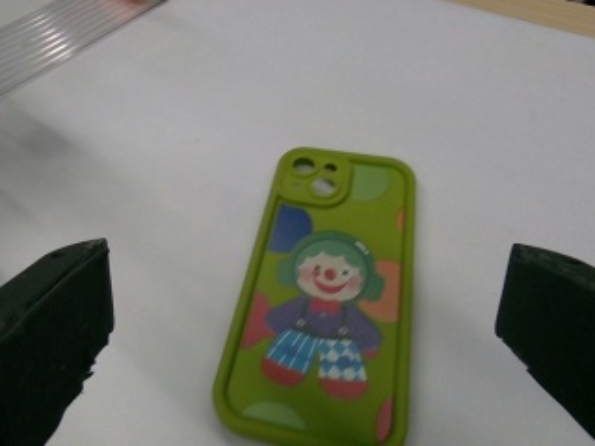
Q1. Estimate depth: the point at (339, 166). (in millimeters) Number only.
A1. 226

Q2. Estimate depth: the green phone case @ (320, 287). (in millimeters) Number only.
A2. 185

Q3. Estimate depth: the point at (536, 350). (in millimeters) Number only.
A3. 83

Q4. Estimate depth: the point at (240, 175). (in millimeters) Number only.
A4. 239

